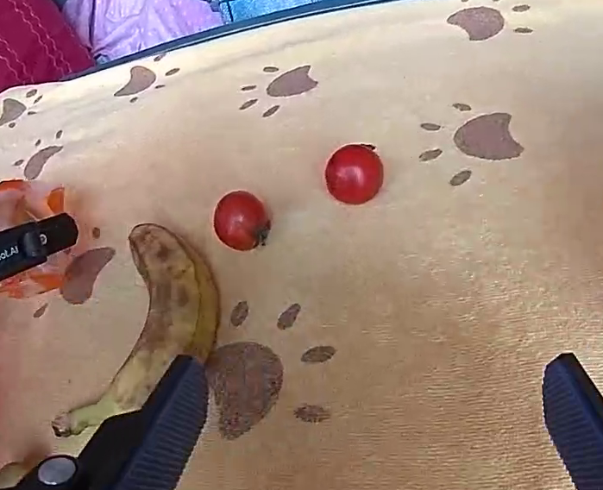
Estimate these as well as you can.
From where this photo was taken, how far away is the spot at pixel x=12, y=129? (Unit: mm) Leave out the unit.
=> 477
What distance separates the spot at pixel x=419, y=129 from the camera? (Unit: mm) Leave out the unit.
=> 295
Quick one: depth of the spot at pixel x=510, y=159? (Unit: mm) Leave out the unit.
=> 257
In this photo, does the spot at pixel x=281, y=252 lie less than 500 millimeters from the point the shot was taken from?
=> yes
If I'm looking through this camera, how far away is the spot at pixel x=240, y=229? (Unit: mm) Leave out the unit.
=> 260
